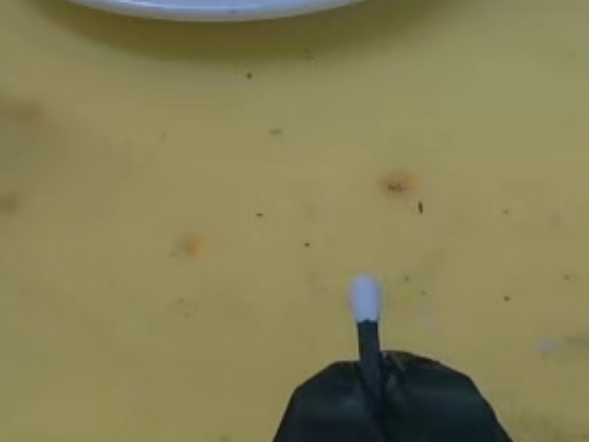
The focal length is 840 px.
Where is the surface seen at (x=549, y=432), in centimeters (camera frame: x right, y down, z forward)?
(3.4, 2.8, 10.8)

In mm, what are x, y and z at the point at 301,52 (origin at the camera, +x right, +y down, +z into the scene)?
(1, -33, 168)

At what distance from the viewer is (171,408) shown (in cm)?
11.4

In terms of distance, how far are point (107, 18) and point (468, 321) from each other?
0.104 meters

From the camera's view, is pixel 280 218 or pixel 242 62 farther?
pixel 242 62

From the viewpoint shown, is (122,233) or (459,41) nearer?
(122,233)

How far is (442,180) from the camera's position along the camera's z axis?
0.141 metres

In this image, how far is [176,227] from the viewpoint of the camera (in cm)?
13.7

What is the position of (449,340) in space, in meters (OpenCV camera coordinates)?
(0.022, 0.017, 0.119)

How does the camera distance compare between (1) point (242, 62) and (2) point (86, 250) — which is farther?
(1) point (242, 62)

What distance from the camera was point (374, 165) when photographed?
0.145m

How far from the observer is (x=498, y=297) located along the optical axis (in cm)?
12.4

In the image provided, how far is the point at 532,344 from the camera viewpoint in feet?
0.387

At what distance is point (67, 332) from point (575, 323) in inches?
2.96

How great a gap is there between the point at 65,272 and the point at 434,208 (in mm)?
60

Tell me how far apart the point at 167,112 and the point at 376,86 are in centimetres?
4.0

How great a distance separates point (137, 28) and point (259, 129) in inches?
1.65

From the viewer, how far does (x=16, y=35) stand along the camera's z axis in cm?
17.6

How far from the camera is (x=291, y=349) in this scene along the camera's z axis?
0.119 m

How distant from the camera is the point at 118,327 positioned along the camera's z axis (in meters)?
0.123

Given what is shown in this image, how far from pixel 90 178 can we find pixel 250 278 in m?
0.037
